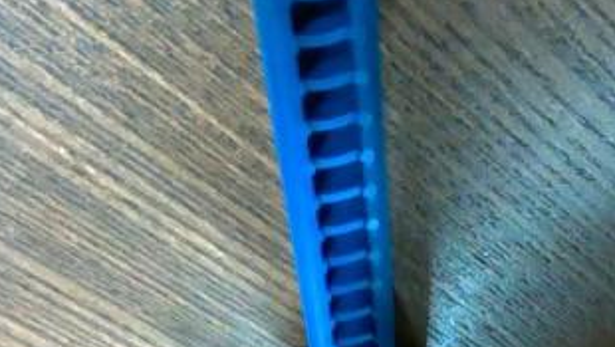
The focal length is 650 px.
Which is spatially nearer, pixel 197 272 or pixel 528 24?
pixel 528 24

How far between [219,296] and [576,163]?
0.051 meters

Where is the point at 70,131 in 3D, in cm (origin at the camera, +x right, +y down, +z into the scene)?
(-2.8, -0.5, 8.0)

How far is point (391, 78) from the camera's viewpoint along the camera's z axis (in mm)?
71

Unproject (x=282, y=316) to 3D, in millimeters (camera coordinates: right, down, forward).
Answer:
(-3, 20, 93)

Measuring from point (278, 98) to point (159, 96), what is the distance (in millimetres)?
16

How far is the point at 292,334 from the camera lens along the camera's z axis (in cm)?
9.5

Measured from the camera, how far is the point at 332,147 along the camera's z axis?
72 mm

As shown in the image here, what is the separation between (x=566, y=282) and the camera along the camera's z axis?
3.33 inches

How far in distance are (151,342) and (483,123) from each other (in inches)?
2.31

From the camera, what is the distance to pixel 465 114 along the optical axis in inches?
2.88

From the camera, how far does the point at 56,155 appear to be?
0.269 feet

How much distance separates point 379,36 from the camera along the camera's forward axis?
0.225 feet

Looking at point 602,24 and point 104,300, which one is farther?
point 104,300

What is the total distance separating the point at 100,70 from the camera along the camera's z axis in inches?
2.95

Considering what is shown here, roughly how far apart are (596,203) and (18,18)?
0.071m

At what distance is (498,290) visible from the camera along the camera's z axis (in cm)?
8.7

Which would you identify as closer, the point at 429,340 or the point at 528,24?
the point at 528,24

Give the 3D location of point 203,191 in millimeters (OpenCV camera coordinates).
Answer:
(-13, 2, 83)

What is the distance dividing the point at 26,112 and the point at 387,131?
4.3 centimetres
